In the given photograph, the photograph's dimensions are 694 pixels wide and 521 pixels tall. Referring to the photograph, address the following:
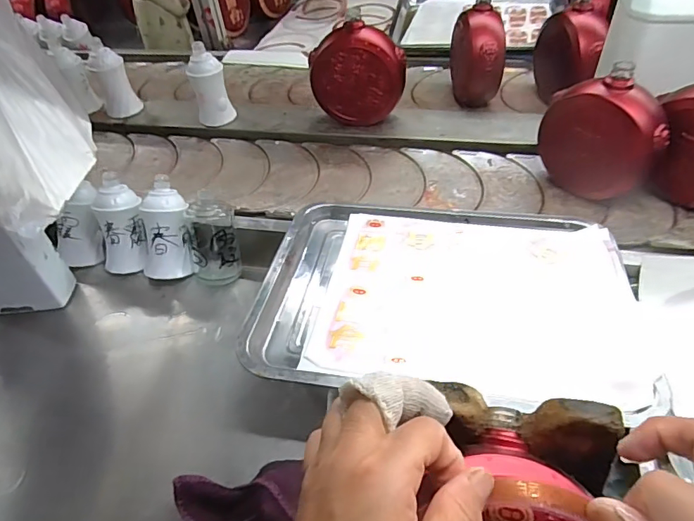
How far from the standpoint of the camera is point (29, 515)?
594 mm

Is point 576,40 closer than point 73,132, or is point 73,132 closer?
point 73,132

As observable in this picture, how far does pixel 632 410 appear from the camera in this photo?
348 mm

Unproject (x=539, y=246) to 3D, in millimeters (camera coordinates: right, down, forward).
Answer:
(208, -15, 504)

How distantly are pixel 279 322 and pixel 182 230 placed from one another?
0.205 metres

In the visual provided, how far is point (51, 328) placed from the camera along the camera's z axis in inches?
22.55

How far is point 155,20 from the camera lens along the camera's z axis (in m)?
1.051

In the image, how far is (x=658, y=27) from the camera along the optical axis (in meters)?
0.531

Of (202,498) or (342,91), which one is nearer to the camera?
(202,498)

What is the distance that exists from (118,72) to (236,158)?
27.3 centimetres

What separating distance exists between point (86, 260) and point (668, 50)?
74.3 cm

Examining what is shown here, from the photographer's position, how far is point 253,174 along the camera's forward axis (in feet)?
2.276

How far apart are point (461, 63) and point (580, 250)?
0.414m

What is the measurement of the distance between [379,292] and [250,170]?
332mm

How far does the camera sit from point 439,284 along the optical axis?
1.567 ft

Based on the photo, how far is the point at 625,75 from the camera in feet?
1.672

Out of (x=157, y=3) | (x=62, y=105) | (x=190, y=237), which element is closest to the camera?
(x=62, y=105)

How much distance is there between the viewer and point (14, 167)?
1.276 feet

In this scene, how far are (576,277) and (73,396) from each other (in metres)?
0.630

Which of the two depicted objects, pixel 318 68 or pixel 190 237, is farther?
pixel 318 68

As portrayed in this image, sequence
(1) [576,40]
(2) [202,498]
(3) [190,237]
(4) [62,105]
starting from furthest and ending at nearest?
(1) [576,40]
(3) [190,237]
(4) [62,105]
(2) [202,498]

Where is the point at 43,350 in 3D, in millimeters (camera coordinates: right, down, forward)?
(-375, 112, 583)

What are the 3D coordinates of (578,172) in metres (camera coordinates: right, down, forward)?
(0.289, -0.109, 0.583)
